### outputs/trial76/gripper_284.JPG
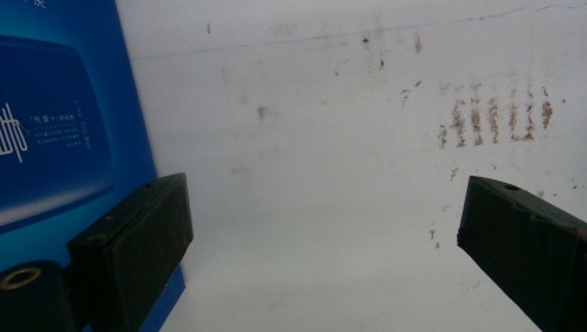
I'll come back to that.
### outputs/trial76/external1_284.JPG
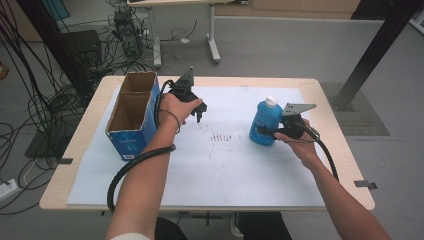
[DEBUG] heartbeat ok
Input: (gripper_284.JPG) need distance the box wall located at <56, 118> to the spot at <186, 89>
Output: 3.2 in
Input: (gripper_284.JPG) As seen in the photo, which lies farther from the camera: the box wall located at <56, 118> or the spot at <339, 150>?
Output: The spot at <339, 150>
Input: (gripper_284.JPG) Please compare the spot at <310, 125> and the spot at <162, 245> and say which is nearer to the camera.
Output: The spot at <162, 245>
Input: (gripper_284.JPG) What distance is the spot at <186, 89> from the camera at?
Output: 7.4 in
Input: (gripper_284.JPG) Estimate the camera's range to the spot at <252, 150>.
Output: 7.8 in
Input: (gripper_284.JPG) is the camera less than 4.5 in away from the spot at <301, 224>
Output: No
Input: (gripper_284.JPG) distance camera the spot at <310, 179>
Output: 7.9 in
